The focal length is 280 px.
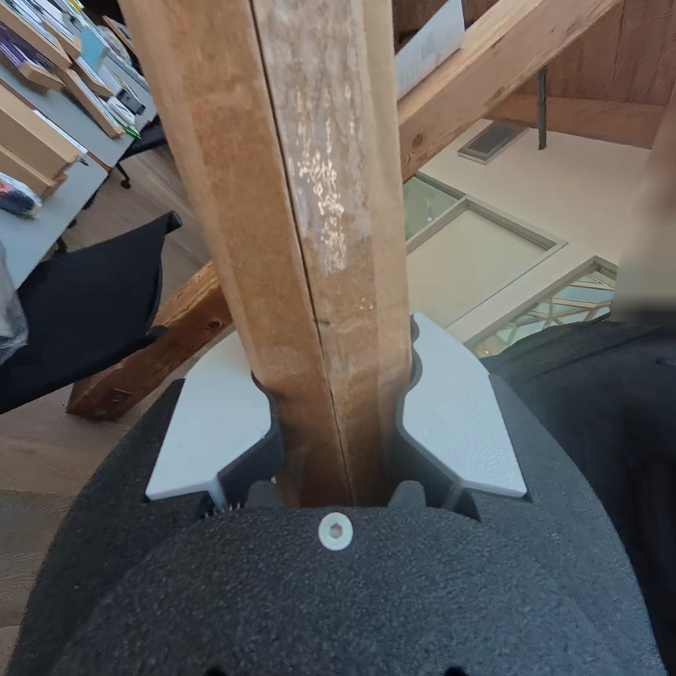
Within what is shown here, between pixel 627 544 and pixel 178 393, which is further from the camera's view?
pixel 627 544

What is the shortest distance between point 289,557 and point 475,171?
3.184m

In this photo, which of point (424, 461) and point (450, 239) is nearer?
point (424, 461)

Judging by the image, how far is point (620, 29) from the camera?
1773 millimetres

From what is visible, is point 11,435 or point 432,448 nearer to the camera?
point 432,448

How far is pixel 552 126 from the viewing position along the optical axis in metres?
2.282

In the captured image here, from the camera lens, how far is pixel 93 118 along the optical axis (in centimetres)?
114.1

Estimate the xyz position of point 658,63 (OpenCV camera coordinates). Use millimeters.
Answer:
(1949, -1666, 1724)

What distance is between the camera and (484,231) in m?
2.271

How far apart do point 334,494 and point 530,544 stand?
6.3 cm

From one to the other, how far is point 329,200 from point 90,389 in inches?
56.48

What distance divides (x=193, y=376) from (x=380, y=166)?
0.262 feet

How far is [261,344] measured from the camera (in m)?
0.079

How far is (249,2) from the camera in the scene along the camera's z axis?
0.050 metres

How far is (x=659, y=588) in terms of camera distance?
18.1 cm

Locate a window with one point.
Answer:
(486, 256)

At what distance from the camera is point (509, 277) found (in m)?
1.960

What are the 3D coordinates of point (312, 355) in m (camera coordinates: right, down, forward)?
(-0.007, 0.005, 0.078)
